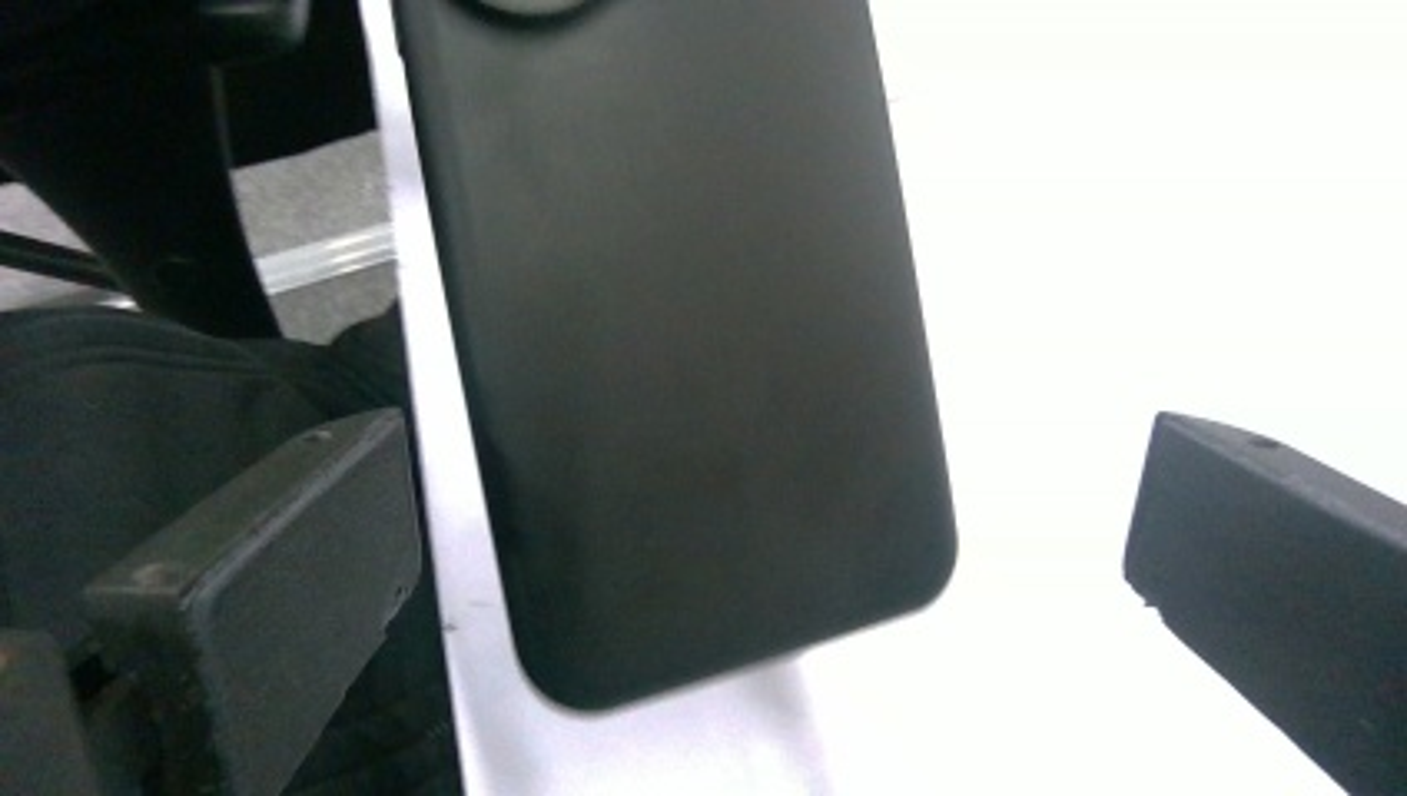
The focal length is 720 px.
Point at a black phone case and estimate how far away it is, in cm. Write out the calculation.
Position in the image: (662, 174)
Opposite edges: (463, 361), (913, 277)
Apparent span = sqrt((913 - 463)^2 + (361 - 277)^2) = 458 px
Actual span: about 6.3 cm
Distance = focal length * actual span / apparent span = 720 * 6.3 / 458 = 9.9 cm
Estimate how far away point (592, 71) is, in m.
0.094
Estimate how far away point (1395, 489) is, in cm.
20.5
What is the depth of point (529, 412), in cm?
9.0
